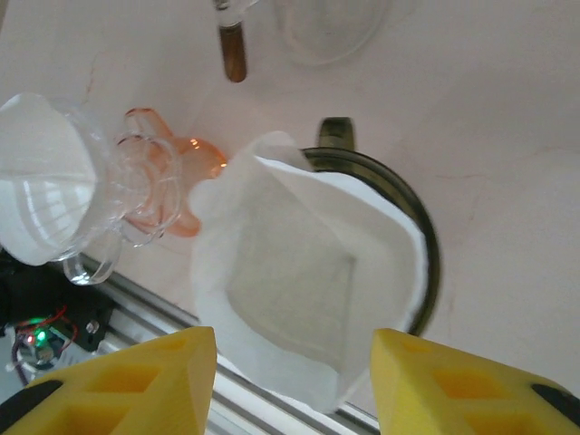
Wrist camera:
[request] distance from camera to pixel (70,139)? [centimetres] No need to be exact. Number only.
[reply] 24
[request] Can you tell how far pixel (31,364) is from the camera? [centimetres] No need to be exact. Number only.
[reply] 44
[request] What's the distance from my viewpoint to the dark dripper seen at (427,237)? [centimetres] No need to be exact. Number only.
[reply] 14
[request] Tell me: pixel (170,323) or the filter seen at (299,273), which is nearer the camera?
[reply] filter seen at (299,273)
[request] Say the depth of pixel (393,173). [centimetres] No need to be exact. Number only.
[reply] 15
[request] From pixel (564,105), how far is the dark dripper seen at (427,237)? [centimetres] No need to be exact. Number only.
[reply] 22
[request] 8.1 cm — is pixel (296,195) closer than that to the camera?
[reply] No
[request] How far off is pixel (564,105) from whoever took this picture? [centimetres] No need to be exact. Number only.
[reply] 27
